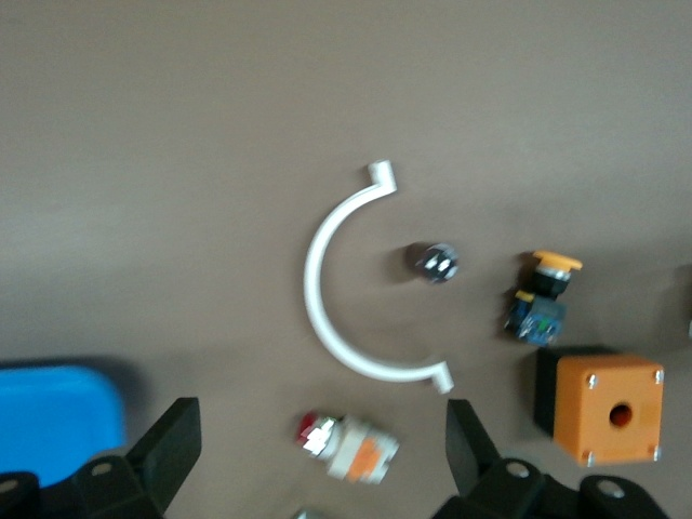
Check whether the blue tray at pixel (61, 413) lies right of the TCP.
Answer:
No
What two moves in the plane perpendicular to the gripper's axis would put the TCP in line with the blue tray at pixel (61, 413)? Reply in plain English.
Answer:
It's 8.6 inches left and 2.8 inches down.
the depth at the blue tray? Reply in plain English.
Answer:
Close to 13.0 inches.
